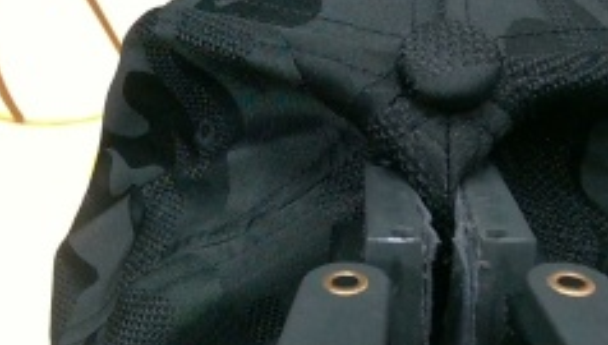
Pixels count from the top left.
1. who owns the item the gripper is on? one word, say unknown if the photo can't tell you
Unknown
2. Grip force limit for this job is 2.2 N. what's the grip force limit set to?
2.2 N
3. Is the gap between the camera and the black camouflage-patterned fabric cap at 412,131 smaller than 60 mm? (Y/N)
N
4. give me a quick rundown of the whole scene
A black camouflage-patterned cap with a fabric-covered button fills most of the view. Two dark gripper fingers with worn inner edges are at the bottom, around a pinched-looking fold just below the button. The background at the left is bright and pale with thin brownish and yellowish curved lines.
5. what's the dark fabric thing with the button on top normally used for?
Wearing on the head
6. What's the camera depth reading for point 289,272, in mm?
Looks like 99 mm.
